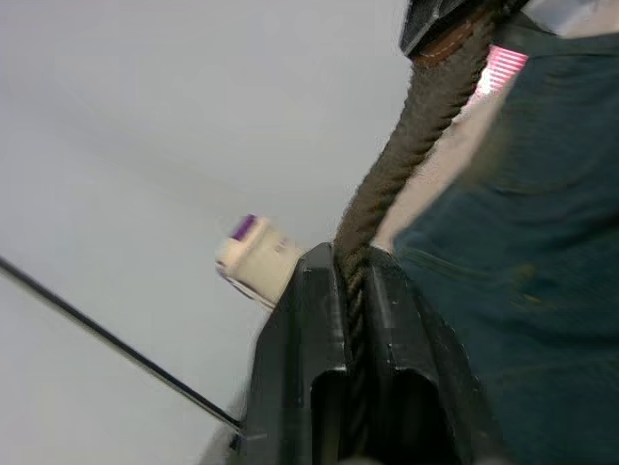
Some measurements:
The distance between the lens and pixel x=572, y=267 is 213 mm.
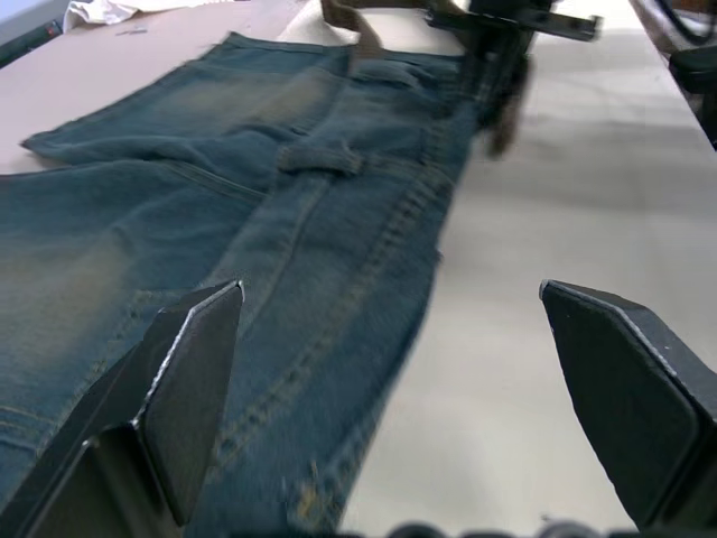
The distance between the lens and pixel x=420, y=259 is 232 mm.
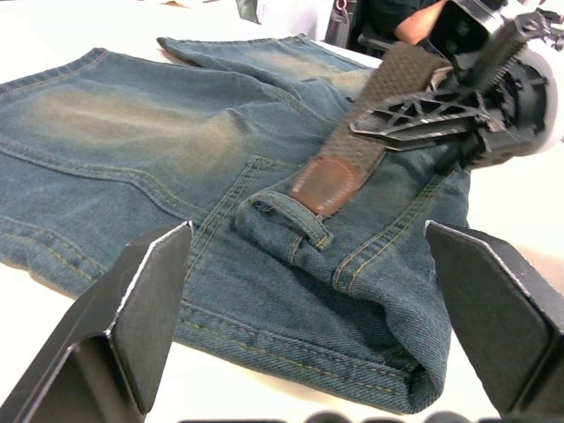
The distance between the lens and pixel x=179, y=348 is 146 mm.
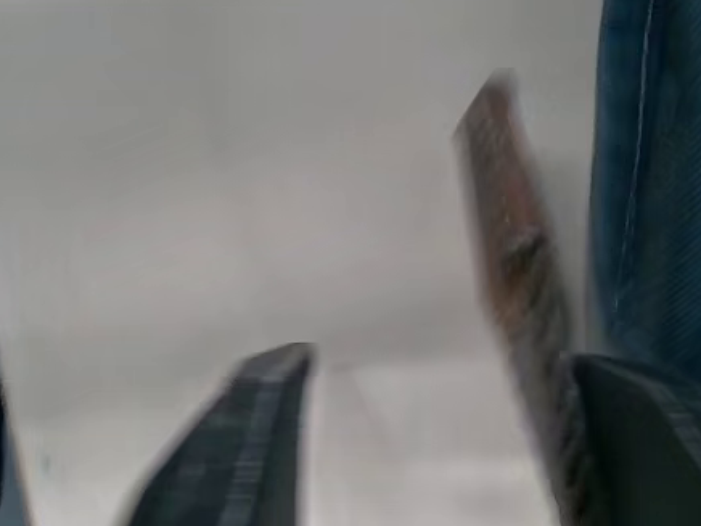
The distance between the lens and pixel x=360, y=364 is 116 mm.
